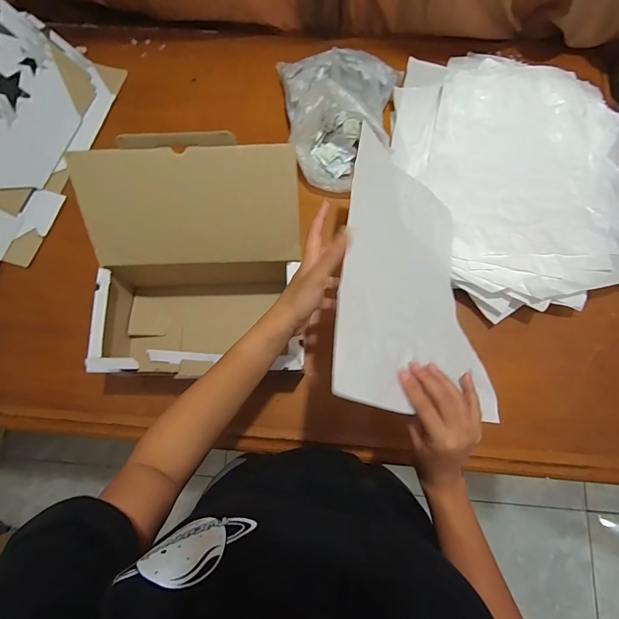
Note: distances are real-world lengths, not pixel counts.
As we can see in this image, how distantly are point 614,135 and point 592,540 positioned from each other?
120.8cm

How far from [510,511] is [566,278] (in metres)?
0.985

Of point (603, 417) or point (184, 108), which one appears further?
point (184, 108)

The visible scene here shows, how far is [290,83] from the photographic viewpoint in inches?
24.36

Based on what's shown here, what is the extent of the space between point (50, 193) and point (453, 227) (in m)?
0.697

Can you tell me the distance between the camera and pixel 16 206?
606mm

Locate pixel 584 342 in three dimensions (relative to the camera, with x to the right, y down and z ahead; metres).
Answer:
(0.418, 0.050, 0.539)

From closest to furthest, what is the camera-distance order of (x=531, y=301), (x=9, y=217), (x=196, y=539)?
(x=196, y=539) → (x=531, y=301) → (x=9, y=217)

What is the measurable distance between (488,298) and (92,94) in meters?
0.784

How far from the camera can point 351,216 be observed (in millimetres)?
384

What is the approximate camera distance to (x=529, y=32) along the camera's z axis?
692mm

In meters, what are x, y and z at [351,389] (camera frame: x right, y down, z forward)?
(0.037, 0.070, 0.308)

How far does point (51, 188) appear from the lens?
0.642m

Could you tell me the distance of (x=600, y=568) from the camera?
1.086 m

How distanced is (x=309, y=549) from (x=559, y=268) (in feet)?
1.652

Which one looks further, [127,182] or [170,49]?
[170,49]

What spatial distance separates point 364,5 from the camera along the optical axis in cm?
64.0

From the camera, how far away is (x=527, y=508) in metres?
1.137

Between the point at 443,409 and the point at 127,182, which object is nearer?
the point at 443,409

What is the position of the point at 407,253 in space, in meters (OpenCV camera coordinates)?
(0.128, -0.074, 0.464)

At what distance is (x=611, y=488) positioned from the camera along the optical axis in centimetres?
116.5

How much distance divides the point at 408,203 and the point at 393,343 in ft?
0.706

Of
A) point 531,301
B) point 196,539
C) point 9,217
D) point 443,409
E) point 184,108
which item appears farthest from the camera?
point 184,108
